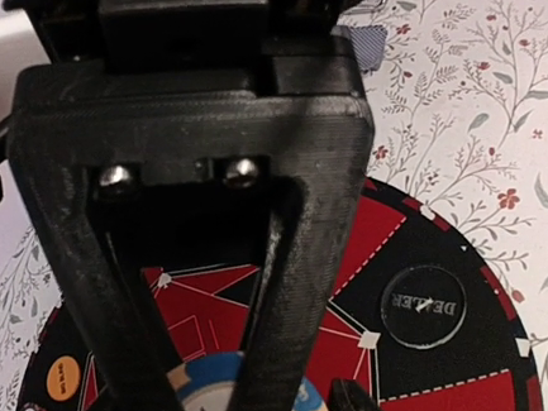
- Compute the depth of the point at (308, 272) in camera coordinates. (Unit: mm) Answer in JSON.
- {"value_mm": 73}
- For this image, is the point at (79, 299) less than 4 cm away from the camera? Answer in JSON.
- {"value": false}
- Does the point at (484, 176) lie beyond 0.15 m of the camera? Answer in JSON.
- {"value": true}
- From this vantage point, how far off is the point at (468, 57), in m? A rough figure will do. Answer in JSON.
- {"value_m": 0.39}
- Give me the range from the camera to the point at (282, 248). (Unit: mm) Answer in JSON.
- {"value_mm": 74}
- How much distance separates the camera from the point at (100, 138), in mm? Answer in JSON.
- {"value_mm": 65}
